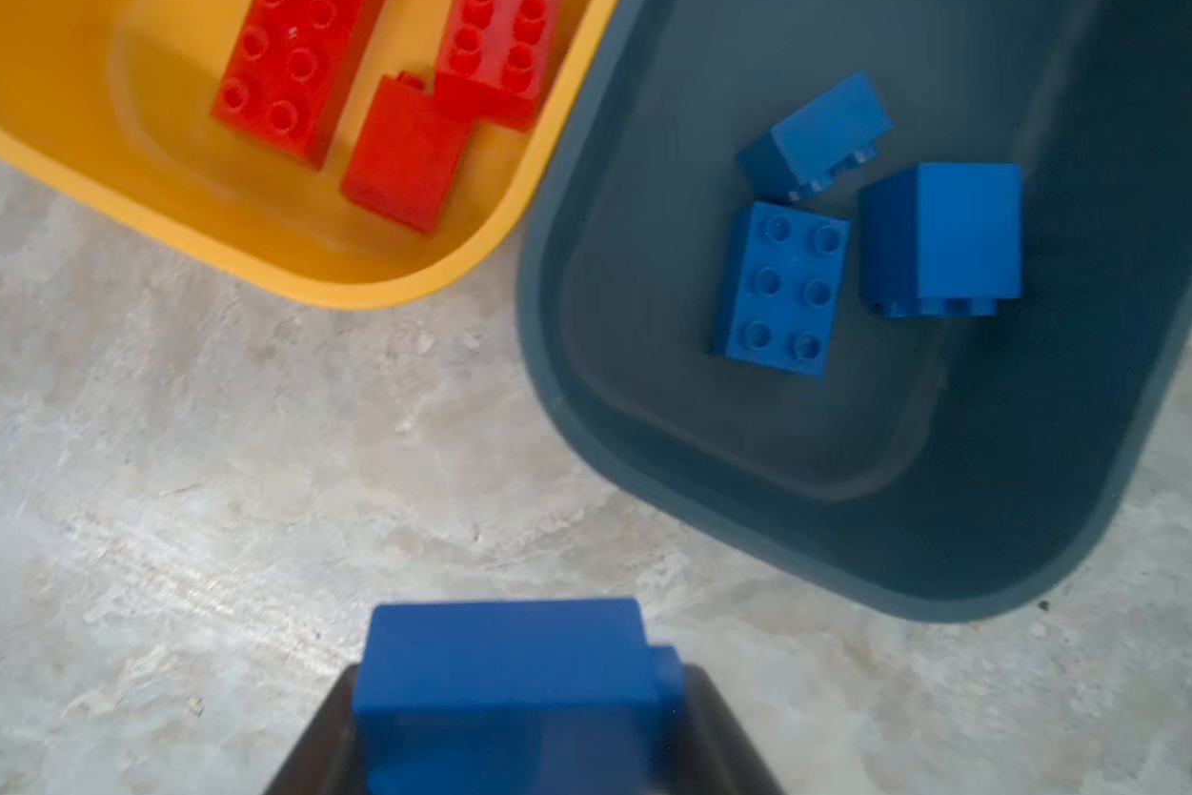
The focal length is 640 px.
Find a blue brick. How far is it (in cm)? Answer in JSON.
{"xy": [783, 271], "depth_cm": 20.5}
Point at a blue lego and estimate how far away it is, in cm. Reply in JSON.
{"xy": [942, 214], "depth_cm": 19.3}
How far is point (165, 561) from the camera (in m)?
0.219
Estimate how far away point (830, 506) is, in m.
0.216
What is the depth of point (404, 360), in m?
0.222
